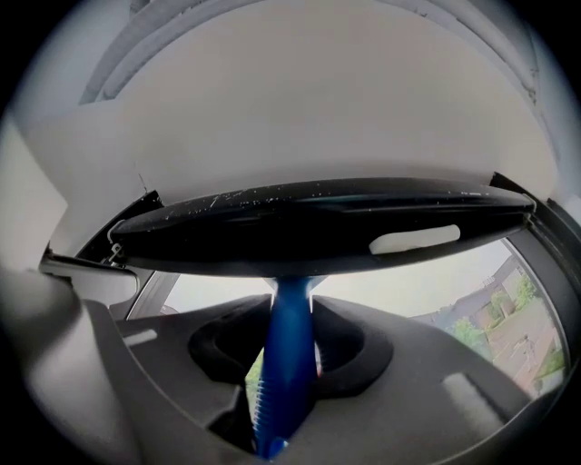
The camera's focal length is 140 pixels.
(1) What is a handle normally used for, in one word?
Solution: Gripping
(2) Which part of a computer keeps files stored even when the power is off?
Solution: The storage drive
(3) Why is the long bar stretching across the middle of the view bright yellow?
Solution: The long bar across the middle is black, not yellow.
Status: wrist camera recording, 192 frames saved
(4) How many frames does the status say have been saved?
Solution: 192 frames
(5) In this picture, how far from the camera is the black top rail at column 318, row 227? No need to be exact.
Solution: 9 centimetres.
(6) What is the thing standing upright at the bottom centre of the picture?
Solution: It is a blue, handle-like piece with ridges along its lower left edge.
